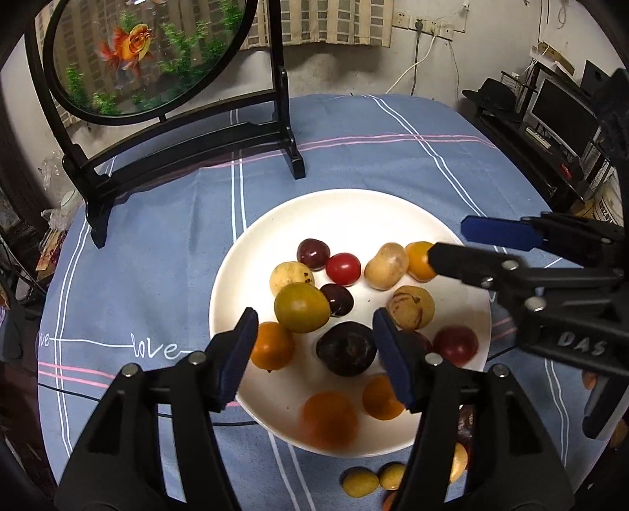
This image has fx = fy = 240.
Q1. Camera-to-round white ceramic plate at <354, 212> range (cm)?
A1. 25.8

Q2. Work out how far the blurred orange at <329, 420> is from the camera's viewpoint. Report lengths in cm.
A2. 14.0

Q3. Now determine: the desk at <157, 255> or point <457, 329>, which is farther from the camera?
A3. desk at <157, 255>

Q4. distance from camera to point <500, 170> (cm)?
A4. 32.6

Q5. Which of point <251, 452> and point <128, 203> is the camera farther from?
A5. point <128, 203>

